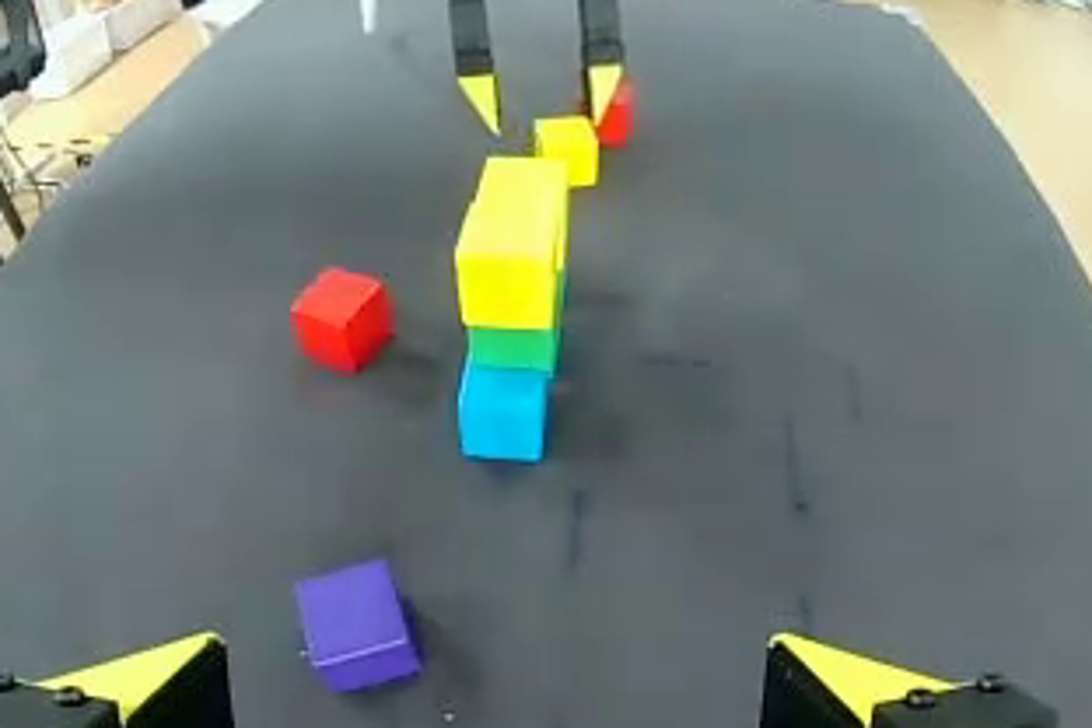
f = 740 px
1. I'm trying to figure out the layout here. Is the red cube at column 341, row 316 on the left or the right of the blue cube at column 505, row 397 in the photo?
Left.
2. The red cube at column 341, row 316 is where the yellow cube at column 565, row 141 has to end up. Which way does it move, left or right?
Left.
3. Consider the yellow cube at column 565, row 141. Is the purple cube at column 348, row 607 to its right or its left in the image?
Left.
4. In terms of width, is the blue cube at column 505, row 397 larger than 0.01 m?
Yes.
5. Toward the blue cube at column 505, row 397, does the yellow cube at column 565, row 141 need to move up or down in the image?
Down.
